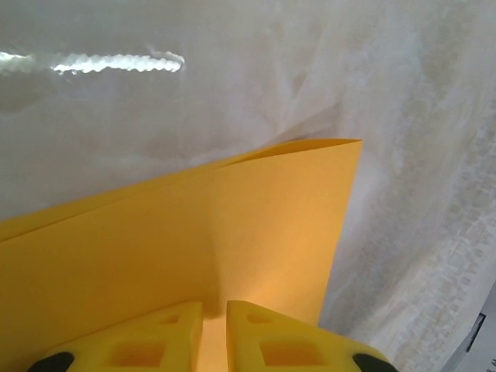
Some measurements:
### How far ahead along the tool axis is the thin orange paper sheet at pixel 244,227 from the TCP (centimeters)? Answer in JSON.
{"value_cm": 0.7}

